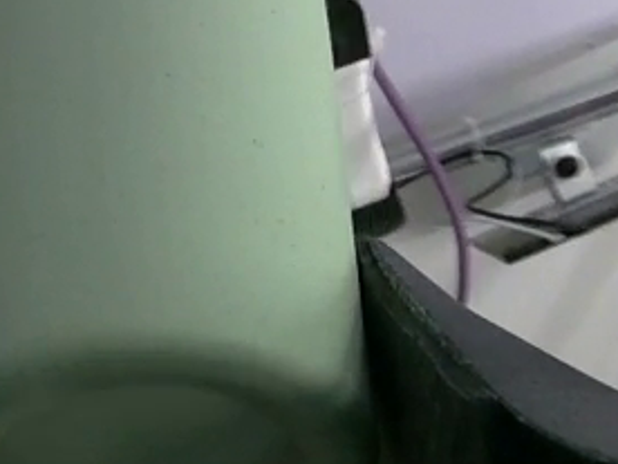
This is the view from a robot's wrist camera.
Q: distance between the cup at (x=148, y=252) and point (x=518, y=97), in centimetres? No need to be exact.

87

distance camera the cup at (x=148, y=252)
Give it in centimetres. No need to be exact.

10

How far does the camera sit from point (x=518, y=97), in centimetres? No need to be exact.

93

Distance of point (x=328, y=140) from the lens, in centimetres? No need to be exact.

13

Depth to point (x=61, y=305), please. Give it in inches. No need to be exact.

4

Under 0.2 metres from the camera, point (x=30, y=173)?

Yes

